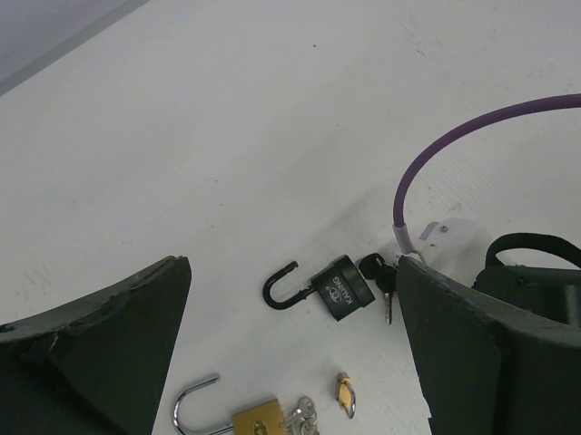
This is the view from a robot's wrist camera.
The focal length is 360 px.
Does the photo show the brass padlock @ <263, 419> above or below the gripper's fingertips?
Below
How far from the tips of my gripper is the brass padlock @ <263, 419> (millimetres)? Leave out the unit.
276
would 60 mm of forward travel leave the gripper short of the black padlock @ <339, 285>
Yep
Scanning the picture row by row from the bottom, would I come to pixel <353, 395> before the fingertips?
Yep
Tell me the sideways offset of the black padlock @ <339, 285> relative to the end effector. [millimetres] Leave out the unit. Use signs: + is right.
49
